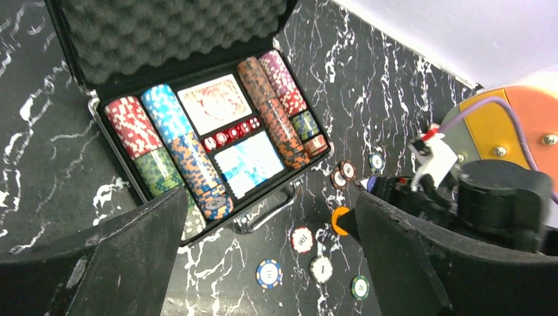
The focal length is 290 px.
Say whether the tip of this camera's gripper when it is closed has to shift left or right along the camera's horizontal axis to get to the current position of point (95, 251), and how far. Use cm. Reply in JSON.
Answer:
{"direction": "left", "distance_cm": 4.4}

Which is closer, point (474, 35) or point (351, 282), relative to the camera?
point (351, 282)

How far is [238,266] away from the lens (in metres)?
0.395

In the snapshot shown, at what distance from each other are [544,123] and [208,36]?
58.2 cm

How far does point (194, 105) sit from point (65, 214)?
0.649 feet

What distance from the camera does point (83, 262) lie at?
0.069m

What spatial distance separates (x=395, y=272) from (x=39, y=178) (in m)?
0.368

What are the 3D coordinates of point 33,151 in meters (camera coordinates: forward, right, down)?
(0.313, -0.267, -0.011)

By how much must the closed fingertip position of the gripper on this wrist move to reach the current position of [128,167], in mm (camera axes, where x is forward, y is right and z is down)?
(174, -163, -10)

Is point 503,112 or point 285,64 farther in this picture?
point 503,112

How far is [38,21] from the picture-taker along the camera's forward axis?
0.341 metres

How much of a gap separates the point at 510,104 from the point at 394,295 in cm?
59.4

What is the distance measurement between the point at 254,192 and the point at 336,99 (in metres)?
0.272

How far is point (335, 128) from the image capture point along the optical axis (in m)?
0.537

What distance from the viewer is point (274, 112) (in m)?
0.422

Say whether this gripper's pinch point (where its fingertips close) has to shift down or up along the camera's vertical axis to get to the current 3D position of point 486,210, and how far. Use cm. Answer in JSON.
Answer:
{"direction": "down", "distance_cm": 3.0}

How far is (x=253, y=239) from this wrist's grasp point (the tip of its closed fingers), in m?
0.283

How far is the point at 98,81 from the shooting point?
1.039ft

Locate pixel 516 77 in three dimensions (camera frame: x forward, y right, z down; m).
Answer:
(0.804, 0.696, -0.239)

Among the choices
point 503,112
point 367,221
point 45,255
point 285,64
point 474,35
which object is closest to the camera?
point 45,255

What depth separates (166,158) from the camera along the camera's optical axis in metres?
0.336

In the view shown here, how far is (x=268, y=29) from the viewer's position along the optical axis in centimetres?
44.0

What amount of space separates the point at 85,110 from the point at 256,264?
300 mm

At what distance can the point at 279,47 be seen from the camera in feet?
1.679

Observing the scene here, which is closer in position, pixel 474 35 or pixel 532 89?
pixel 532 89

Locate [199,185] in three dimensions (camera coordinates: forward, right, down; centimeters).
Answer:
(34.9, -9.2, 3.0)

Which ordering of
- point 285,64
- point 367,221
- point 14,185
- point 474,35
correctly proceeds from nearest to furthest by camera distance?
point 367,221, point 14,185, point 285,64, point 474,35
